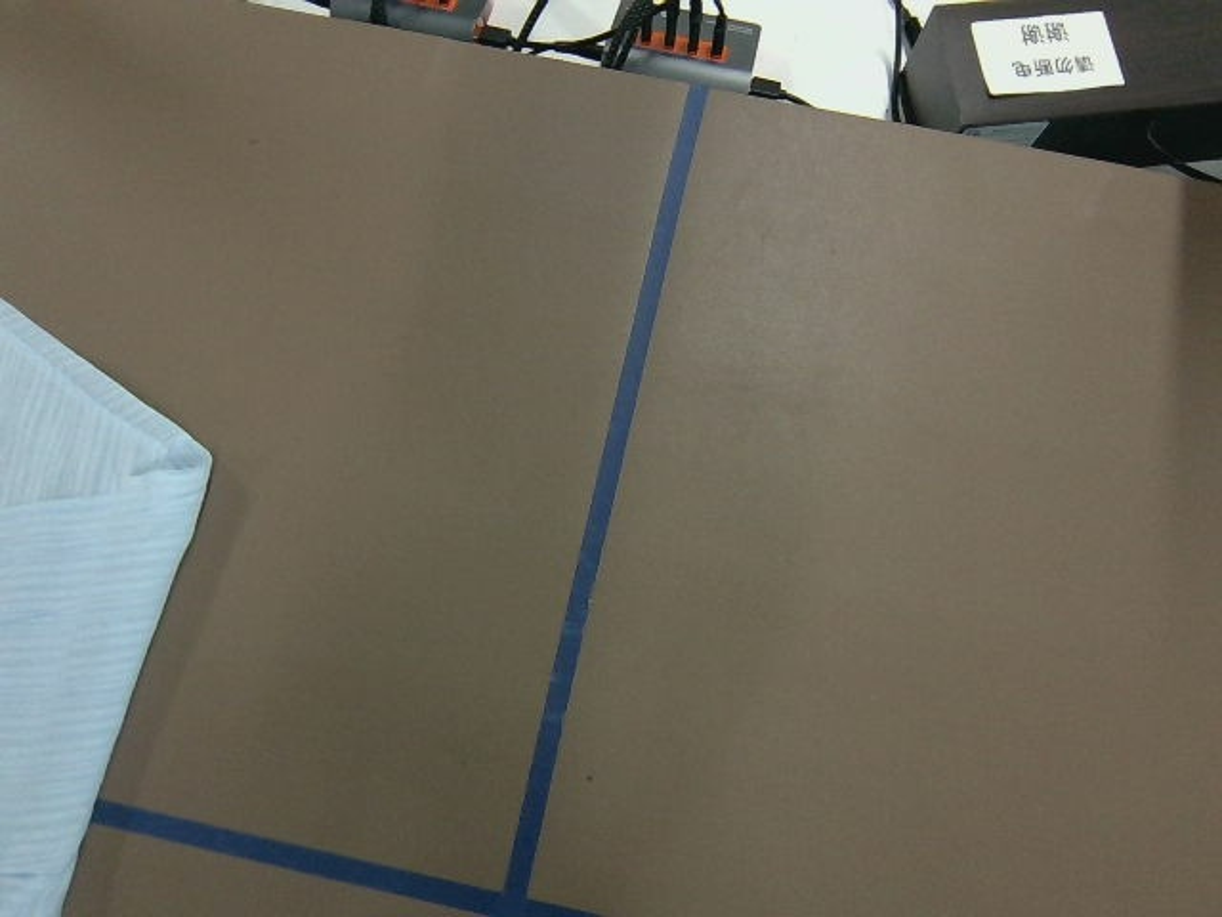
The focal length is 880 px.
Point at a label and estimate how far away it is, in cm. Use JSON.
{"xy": [1033, 56], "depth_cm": 50.4}
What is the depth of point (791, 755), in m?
0.383
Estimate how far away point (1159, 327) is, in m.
0.430
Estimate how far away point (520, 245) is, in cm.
43.8
